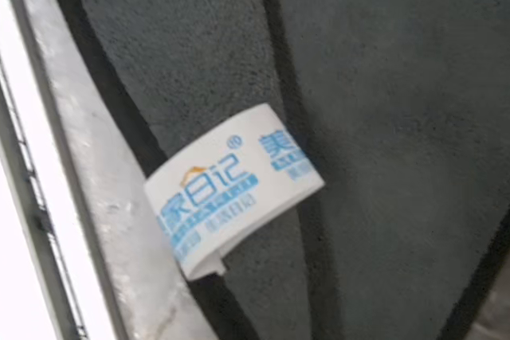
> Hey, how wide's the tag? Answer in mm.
29
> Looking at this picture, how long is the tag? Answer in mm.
44
